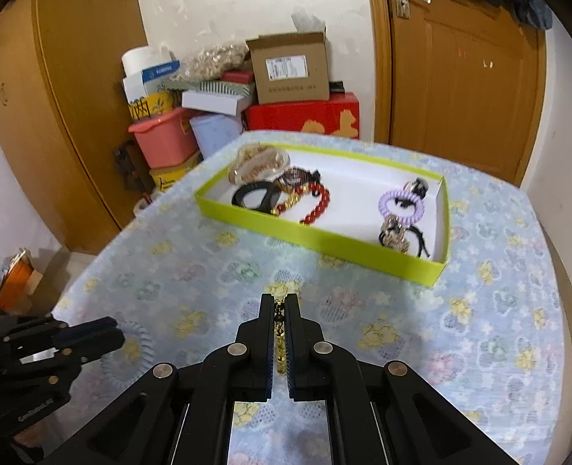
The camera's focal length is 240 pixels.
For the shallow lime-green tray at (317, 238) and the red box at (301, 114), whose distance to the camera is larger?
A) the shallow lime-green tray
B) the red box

B)

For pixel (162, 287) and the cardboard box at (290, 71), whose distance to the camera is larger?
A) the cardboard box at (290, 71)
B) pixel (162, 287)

A)

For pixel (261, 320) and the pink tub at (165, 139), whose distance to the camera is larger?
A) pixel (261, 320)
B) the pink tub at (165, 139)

B)

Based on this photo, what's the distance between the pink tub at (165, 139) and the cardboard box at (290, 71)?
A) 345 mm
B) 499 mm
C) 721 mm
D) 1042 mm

B)

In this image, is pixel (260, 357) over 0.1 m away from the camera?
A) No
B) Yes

A)

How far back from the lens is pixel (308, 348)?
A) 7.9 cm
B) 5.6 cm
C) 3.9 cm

A)

